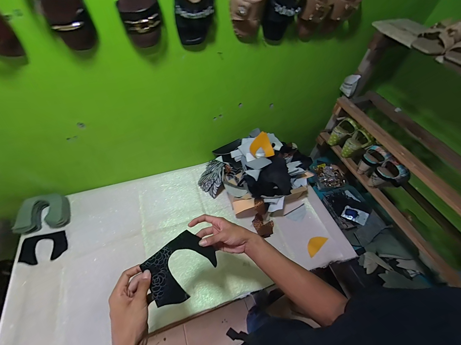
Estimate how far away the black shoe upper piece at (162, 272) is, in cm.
42.0
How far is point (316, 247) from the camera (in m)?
0.793
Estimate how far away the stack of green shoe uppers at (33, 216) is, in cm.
77.9
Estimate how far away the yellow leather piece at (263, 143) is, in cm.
85.7
